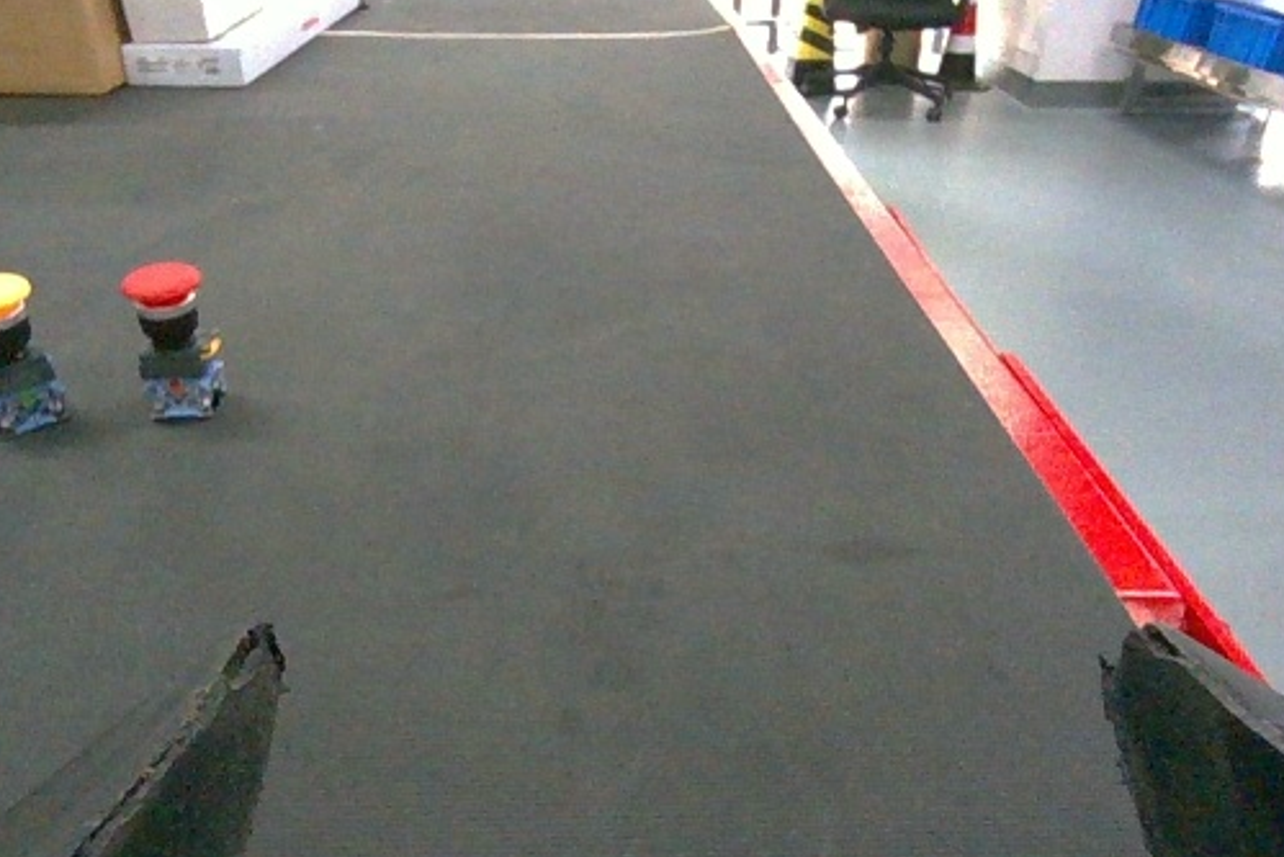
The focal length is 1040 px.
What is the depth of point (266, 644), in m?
0.10
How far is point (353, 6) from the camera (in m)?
1.59
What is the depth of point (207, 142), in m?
1.00
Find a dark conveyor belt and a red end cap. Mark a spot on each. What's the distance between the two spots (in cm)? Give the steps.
Dark conveyor belt: pixel (688, 618), depth ≈ 42.8 cm
Red end cap: pixel (168, 284), depth ≈ 51.9 cm
Difference across the image ≈ 29.4 cm
Depth difference = 51.9 − 42.8 = 9.1 cm
Straight-line distance = √(difference across the image² + depth difference²) = √(29.4² + 9.1²) = 30.8 cm
